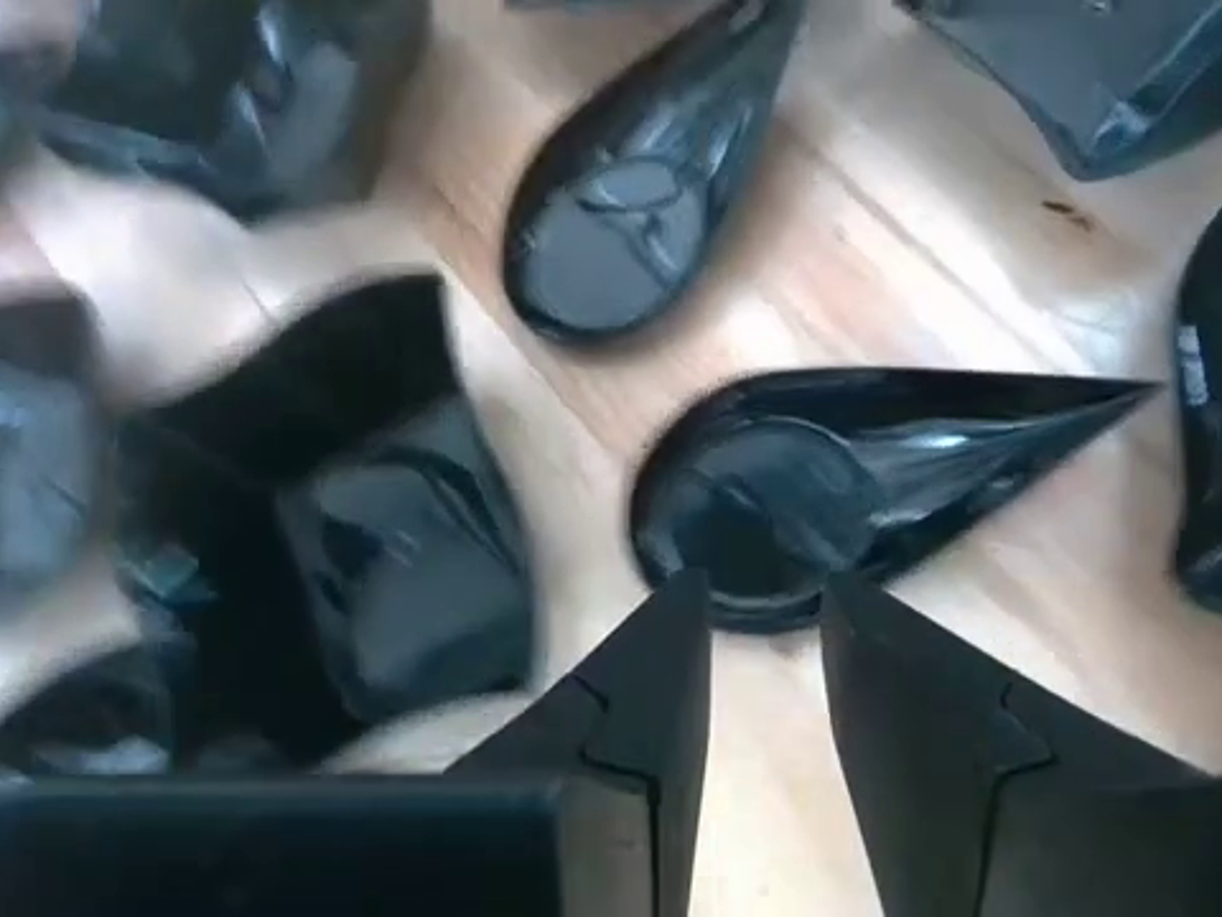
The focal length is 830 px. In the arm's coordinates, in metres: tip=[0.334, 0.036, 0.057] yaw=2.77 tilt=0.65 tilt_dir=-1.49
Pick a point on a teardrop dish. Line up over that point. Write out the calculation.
Teardrop dish: pixel (854, 472)
Going straight down, the gripper lands at: (832, 617)
Gap right in the image ≈ 0.006 m
Gap up in the image ≈ 0.027 m
Image right, in the arm's axes = (cos(yaw), sin(yaw)) = (cos(2.77), sin(2.77)) = (-0.932, 0.363)
Image up, in the arm's axes = (-sin(yaw), cos(yaw)) = (-0.363, -0.932)
Move = gap right · image right + gap up · image up = 0.006 · (-0.932, 0.363) + 0.027 · (-0.363, -0.932) = (-0.015, -0.023) m
Target = tip + move = (0.334, 0.036) + (-0.015, -0.023) = (0.319, 0.013) m
Length of the move = √((-0.015)² + (-0.023)²) = 0.027 m
Lined up already (within 0.02 m)? 0.027 ≥ 0.02, so no
